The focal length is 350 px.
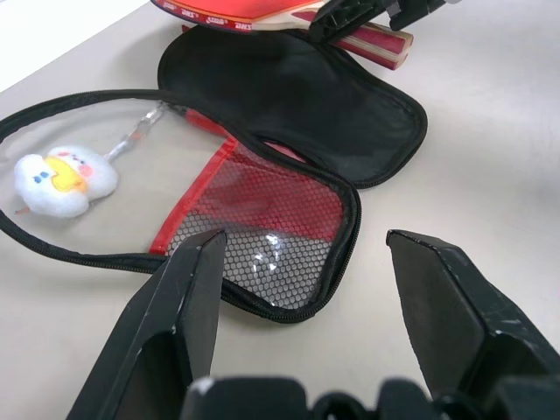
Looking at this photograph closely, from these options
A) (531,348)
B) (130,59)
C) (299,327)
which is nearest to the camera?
(531,348)

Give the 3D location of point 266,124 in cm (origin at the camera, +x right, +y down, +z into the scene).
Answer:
(-1.1, -7.2, 28.6)

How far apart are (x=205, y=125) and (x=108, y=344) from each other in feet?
0.821

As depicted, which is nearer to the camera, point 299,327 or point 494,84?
point 299,327

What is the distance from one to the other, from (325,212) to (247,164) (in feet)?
0.225

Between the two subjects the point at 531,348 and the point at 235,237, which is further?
the point at 235,237

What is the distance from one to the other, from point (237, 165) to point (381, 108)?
13.6 centimetres

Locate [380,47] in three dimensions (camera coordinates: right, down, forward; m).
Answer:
(0.075, -0.124, 0.259)

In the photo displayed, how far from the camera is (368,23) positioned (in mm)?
261

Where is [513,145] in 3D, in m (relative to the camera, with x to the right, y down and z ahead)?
(0.184, -0.053, 0.270)

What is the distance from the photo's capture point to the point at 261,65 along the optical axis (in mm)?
333

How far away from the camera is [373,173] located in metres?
0.257

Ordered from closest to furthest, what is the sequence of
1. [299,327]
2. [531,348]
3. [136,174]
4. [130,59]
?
[531,348] → [299,327] → [136,174] → [130,59]

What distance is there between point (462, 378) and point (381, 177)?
0.200 meters

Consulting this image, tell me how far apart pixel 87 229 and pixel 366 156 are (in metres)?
0.210

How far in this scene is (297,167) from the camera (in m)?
0.250

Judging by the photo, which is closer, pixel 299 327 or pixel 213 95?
pixel 299 327

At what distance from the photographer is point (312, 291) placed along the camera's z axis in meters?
0.205

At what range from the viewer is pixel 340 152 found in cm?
26.8

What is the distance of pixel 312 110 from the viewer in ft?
0.971

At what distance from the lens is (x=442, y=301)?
72 mm

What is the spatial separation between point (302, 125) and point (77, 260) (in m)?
0.189

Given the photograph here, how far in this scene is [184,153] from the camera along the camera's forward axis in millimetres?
280
